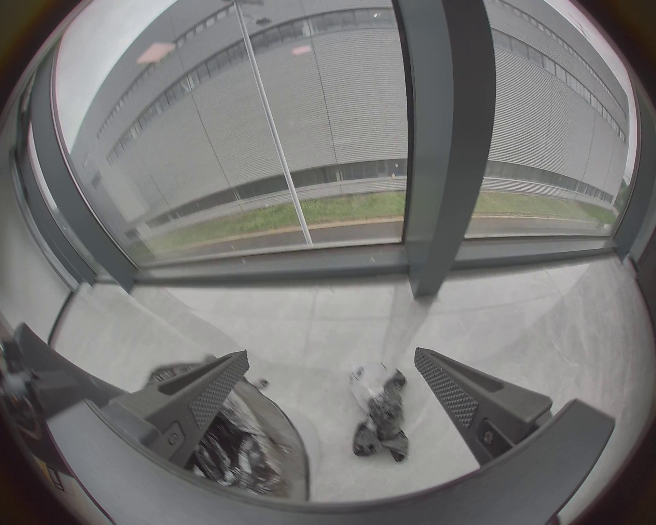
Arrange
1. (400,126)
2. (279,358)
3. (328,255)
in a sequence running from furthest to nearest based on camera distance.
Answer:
(328,255) → (279,358) → (400,126)

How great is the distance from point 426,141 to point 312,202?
0.914 ft

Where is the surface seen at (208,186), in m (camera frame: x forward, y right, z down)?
(0.393, -0.317, -0.206)

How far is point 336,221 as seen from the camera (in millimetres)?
455

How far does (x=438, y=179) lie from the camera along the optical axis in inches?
8.40

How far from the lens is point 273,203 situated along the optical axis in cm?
42.7

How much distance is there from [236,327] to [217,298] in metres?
0.16

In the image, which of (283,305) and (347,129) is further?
(283,305)

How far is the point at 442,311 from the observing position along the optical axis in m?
0.37

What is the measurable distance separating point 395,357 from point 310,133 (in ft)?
1.60

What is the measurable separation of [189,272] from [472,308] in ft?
3.08

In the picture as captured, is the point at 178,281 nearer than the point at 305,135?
No

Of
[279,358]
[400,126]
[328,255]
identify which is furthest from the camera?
[328,255]

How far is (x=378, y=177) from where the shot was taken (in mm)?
356

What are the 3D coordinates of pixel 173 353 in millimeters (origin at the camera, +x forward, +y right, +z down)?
(405, -483, 278)

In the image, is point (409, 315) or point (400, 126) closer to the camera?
point (400, 126)

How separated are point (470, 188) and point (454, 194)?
0.03 meters

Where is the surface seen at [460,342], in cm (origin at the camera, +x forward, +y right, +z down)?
(31.6, 28.9, 17.1)

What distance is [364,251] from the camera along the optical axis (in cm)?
49.4

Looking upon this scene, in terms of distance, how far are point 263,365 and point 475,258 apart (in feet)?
1.96

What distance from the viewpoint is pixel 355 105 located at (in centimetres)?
25.5

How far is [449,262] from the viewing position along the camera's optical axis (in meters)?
0.30

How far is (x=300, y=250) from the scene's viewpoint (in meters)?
0.55
